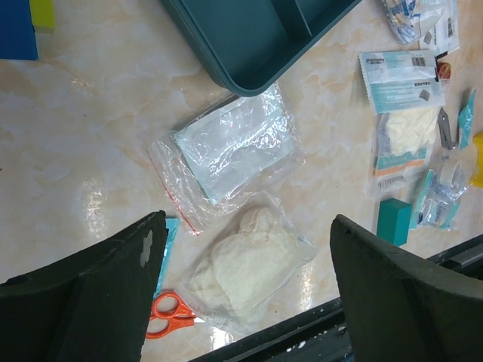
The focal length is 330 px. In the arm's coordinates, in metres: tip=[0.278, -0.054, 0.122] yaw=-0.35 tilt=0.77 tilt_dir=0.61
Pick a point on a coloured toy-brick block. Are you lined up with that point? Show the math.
Coloured toy-brick block: at (16, 38)
Where the gripper would land if lowered straight down: (173, 174)
Error right in the picture ~ -0.081 m
Error up in the picture ~ 0.083 m
Picture right, in the arm's axes = (cos(yaw), sin(yaw)) = (cos(-0.35), sin(-0.35)) = (0.939, -0.343)
Picture up, in the arm's axes = (-sin(yaw), cos(yaw)) = (0.343, 0.939)
Move = error right * picture right + error up * picture up = -0.081 * (0.939, -0.343) + 0.083 * (0.343, 0.939) = (-0.048, 0.106) m
Target = tip + move = (0.278, -0.054) + (-0.048, 0.106) = (0.230, 0.052) m
Length of the move = sqrt((-0.048)**2 + 0.106**2) = 0.116 m
Lined up (within 0.02 m)? 0.116 >= 0.02, so no
